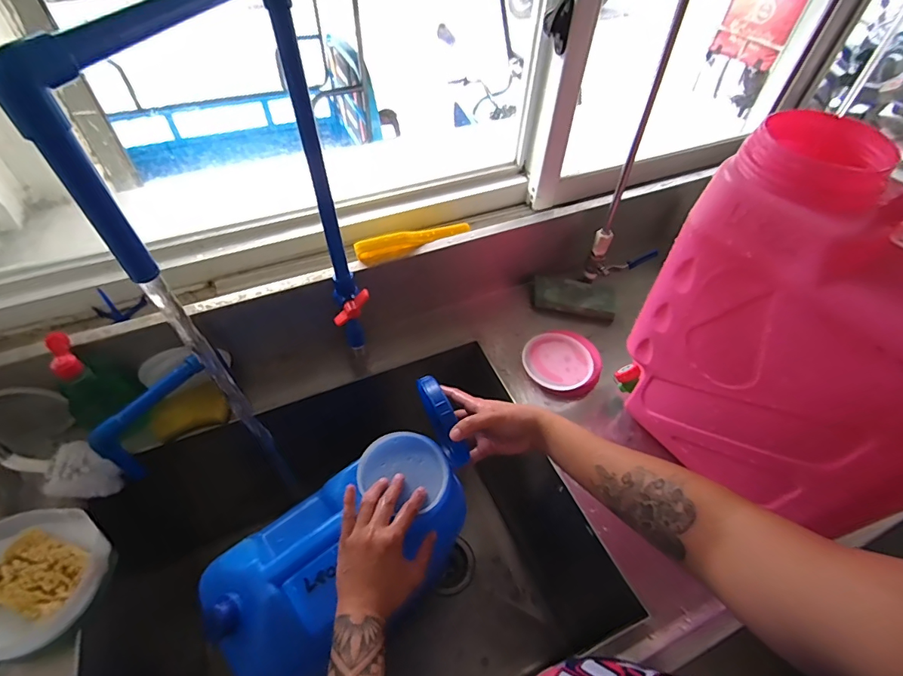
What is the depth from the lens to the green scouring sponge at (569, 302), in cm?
85.6
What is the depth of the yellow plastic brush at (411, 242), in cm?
72.6
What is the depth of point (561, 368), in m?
0.740
